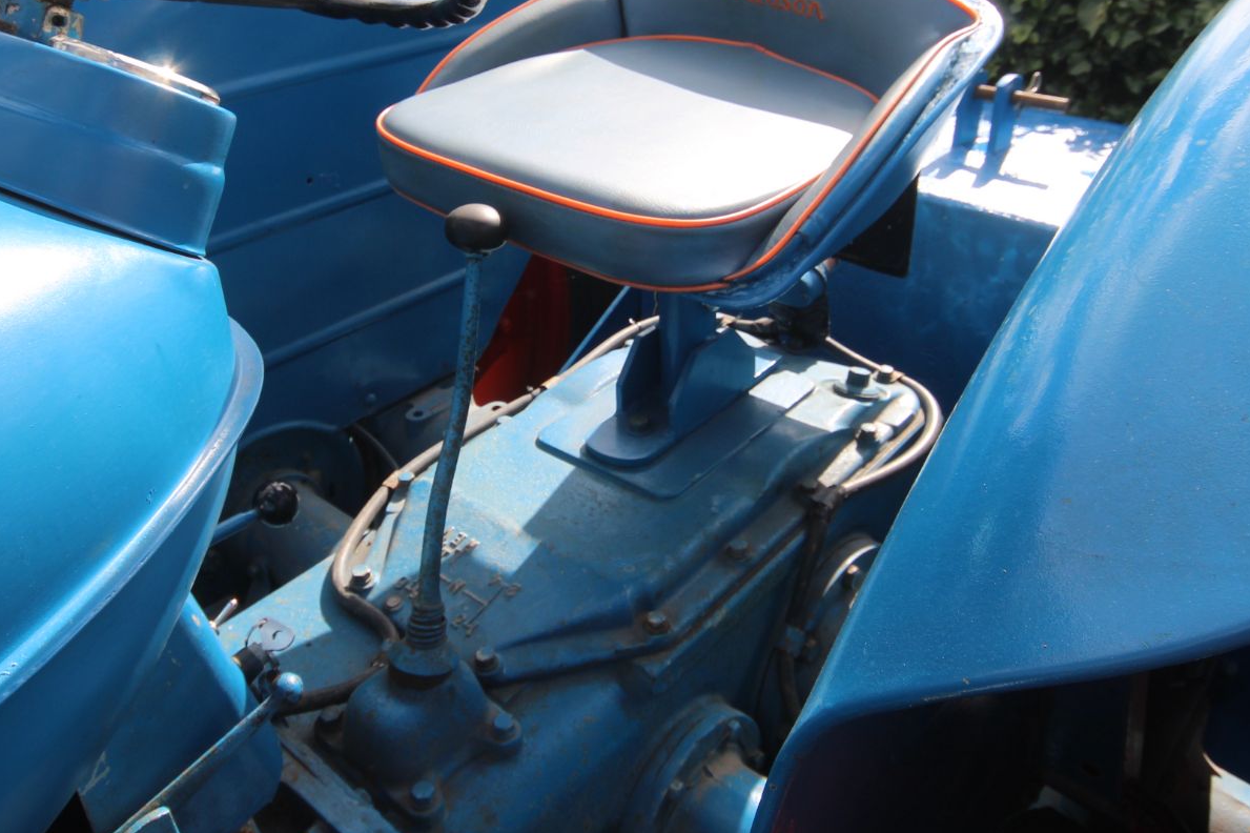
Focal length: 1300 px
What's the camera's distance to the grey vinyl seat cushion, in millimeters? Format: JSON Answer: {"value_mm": 1022}
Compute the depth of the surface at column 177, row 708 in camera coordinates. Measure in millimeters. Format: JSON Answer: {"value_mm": 676}
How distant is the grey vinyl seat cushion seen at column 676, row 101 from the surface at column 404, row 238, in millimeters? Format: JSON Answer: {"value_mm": 380}
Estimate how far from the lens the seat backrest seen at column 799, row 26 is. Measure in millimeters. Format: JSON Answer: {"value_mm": 1106}
